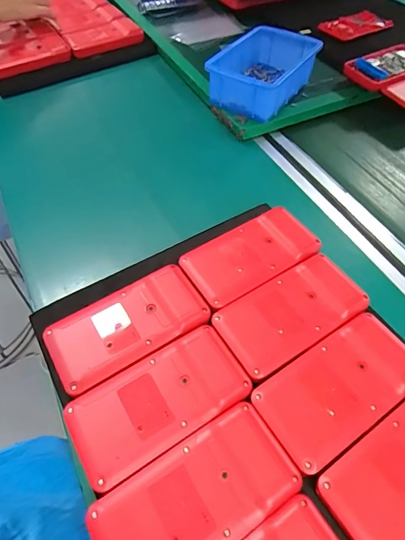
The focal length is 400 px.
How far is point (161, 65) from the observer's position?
23.45 inches

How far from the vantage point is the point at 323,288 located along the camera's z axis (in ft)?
1.089

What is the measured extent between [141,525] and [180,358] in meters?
0.102

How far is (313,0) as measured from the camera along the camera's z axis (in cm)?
72.7

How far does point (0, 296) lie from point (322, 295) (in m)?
1.192

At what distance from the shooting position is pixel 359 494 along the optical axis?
0.814ft

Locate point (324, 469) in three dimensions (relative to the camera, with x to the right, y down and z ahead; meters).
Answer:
(0.076, 0.123, 0.256)

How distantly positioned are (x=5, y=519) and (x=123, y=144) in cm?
54.9

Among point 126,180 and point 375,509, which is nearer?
point 375,509

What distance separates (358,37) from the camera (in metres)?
0.615

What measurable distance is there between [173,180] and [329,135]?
0.326m

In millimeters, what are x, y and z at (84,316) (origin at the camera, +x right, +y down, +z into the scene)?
(-93, 37, 319)

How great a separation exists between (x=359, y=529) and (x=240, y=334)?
137mm

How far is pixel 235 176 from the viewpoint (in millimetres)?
746

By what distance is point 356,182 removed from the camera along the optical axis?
1.492 ft

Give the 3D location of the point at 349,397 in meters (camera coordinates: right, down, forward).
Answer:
(0.101, 0.088, 0.281)

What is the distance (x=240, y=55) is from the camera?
1.746 feet

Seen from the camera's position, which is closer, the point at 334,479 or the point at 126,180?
the point at 334,479

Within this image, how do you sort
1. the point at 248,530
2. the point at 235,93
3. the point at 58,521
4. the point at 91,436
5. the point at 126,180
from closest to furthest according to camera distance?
1. the point at 248,530
2. the point at 91,436
3. the point at 58,521
4. the point at 235,93
5. the point at 126,180

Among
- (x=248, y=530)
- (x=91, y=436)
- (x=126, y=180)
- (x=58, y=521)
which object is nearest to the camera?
(x=248, y=530)

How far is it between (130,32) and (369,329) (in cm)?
58.1

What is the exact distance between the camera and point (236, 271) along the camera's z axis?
34.2cm
